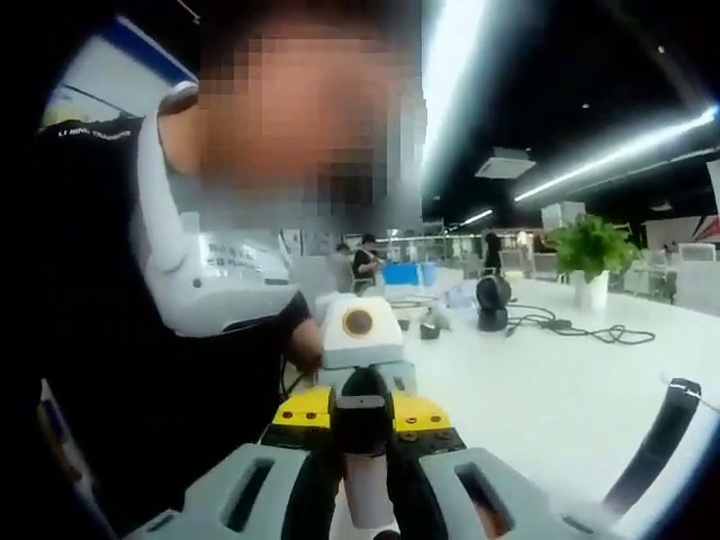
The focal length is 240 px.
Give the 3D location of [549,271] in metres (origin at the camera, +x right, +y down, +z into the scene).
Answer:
(2.475, -0.066, 2.640)

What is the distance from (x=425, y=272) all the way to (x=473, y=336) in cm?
105.9

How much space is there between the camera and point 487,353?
42.7 cm

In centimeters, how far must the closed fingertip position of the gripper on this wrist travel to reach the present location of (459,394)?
24.2

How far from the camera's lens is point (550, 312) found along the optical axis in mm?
617

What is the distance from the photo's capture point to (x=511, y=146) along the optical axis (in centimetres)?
276.5

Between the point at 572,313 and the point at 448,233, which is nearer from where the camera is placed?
the point at 572,313

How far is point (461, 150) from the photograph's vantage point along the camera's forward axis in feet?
10.306

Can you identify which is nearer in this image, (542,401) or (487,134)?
(542,401)

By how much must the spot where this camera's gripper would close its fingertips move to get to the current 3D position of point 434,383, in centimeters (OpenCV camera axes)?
(9.1, 11.6, 21.9)

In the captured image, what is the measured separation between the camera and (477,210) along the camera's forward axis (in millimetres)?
5162

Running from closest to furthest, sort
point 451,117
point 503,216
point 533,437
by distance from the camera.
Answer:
point 533,437 → point 451,117 → point 503,216

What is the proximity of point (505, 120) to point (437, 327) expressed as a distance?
306.7 cm

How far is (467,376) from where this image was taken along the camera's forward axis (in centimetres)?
35.3

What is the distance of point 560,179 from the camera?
299.9cm

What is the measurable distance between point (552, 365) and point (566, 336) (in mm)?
163

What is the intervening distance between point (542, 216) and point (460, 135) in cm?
256.8

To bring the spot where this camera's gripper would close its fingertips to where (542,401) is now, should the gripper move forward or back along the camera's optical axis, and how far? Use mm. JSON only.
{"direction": "forward", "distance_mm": 103}

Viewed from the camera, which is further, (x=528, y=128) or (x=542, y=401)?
(x=528, y=128)

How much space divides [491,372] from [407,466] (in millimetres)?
373

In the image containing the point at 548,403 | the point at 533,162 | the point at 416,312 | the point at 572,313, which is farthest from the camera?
the point at 533,162

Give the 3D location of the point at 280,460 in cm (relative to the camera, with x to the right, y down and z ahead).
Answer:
(-2.5, 5.1, 4.8)

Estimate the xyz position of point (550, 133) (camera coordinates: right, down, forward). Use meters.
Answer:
(2.474, -1.977, 2.126)

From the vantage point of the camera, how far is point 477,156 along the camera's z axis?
3.268m

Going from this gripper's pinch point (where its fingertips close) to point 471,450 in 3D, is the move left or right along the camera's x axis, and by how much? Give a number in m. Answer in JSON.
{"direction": "right", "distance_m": 0.018}

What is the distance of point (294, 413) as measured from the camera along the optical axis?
7.8 cm

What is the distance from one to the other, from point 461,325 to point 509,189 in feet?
16.219
